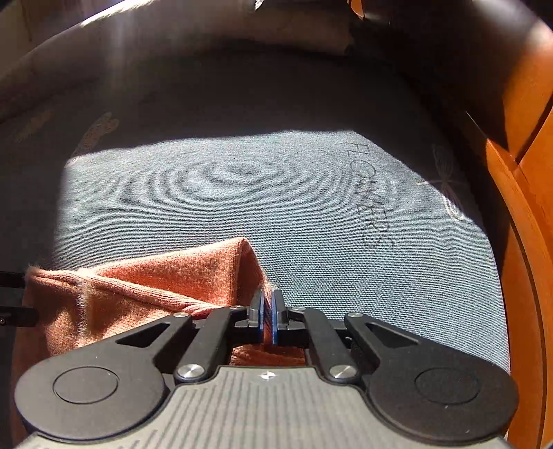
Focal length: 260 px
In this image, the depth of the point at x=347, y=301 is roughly 171 mm.
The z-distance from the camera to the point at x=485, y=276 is 170 mm.
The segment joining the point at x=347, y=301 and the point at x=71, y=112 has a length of 603 mm.
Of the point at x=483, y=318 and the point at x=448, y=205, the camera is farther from the point at x=448, y=205.
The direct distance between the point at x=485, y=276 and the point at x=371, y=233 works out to 120 mm.
